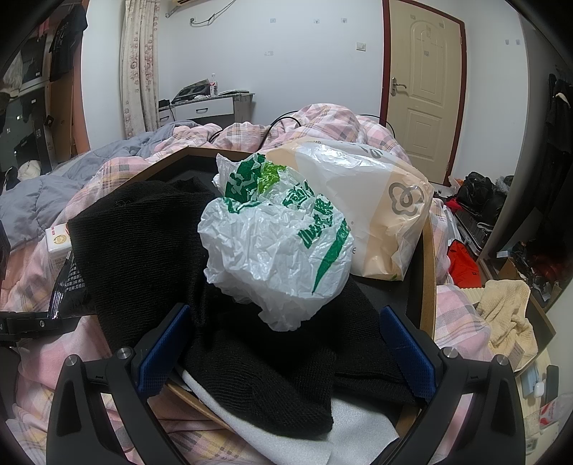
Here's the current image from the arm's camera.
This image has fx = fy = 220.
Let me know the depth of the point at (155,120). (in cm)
146.3 centimetres
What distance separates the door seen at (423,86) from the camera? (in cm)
131.4 centimetres
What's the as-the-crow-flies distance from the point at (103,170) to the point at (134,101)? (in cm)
157.5 centimetres
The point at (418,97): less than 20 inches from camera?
No
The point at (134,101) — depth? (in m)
1.143 metres
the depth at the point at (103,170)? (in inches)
8.9 inches
